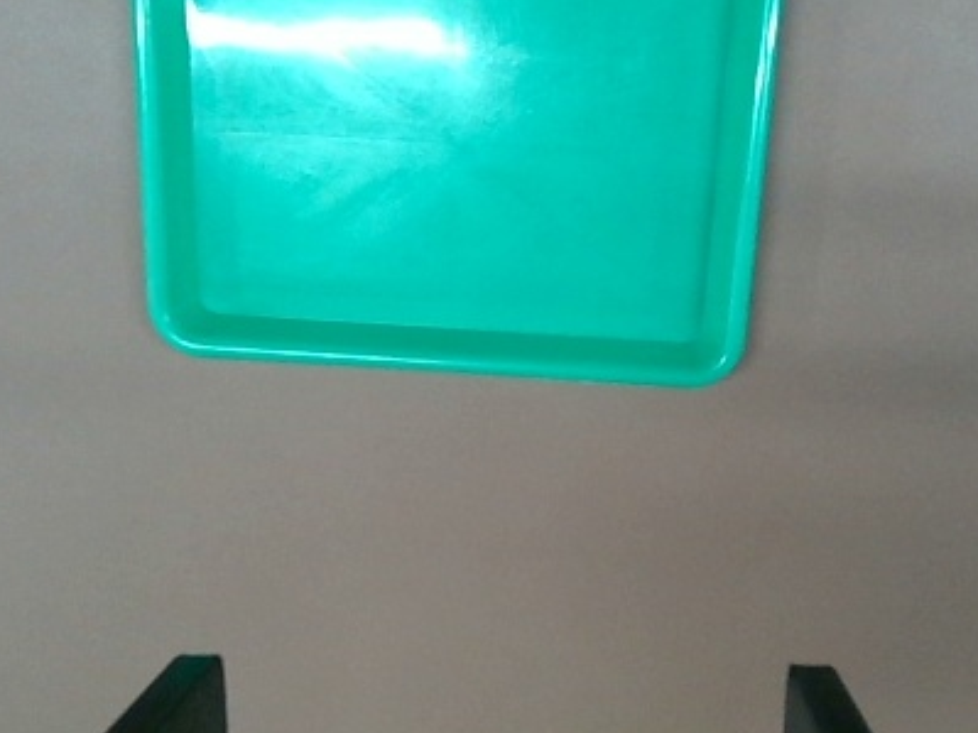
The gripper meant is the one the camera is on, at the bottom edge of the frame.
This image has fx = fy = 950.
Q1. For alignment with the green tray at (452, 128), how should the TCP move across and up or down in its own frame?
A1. 2.1in left and 6.3in up

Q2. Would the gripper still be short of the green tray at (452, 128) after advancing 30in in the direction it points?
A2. no

